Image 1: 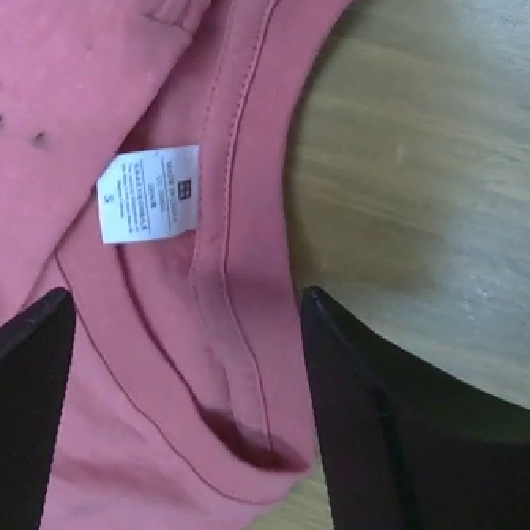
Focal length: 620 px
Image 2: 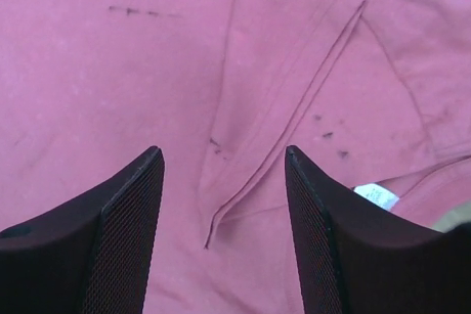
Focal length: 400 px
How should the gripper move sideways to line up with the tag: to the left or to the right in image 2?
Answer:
right
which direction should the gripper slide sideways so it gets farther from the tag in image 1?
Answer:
right
